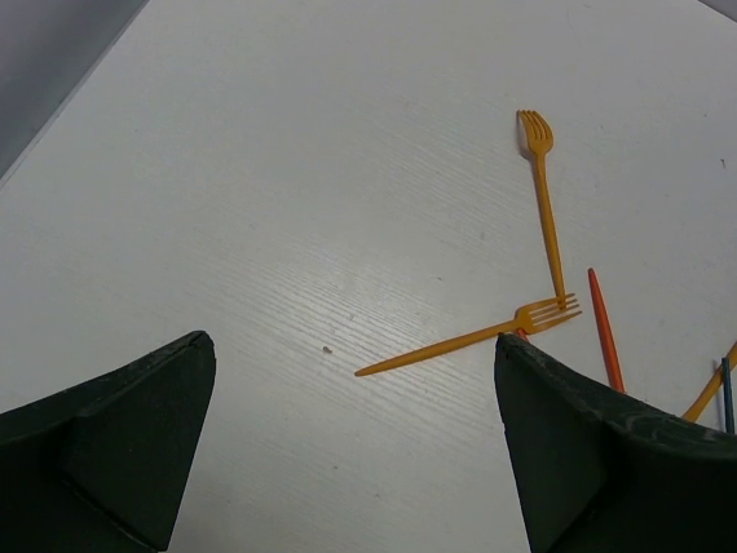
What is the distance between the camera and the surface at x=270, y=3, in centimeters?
~42.5 cm
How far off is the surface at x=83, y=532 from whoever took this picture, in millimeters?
~83 mm
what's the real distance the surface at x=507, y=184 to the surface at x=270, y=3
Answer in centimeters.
~24.7 cm
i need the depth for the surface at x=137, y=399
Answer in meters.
~0.101 m
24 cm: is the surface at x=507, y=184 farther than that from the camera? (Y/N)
Y
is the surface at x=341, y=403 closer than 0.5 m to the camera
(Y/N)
Y
